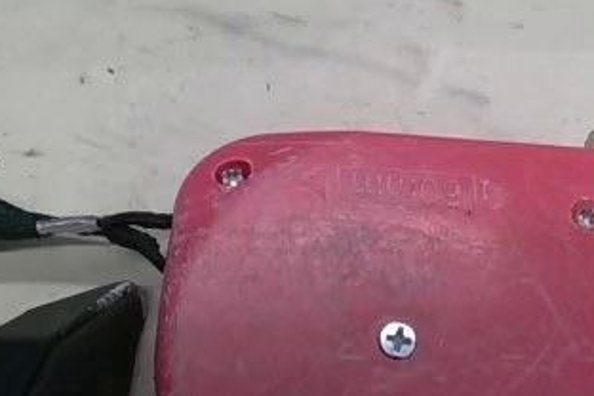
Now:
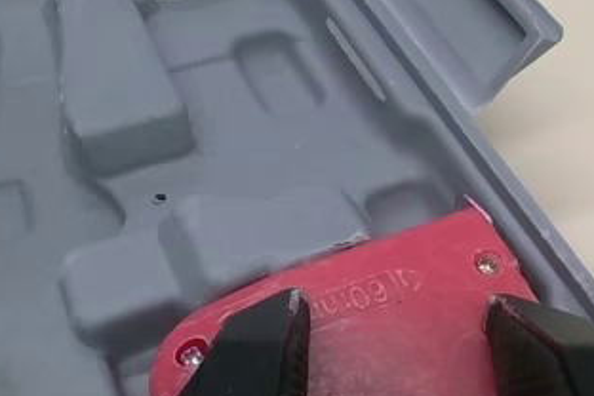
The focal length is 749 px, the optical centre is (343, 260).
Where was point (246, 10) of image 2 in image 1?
out of view
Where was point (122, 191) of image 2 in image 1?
out of view
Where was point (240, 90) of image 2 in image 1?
out of view
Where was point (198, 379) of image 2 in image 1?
on the gripper
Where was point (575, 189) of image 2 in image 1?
out of view
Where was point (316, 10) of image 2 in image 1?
out of view
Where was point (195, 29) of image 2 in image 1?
out of view
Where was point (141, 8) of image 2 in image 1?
out of view
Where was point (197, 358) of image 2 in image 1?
on the gripper
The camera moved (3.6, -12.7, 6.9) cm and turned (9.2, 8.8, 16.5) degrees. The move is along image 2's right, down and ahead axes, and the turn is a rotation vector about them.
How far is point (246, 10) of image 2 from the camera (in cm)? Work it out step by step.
Match in image 1: out of view, so can't triangulate
Depth by eye ≈ 15.9 cm
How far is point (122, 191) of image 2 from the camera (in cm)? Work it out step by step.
Match in image 1: out of view, so can't triangulate
Depth by eye ≈ 12.9 cm
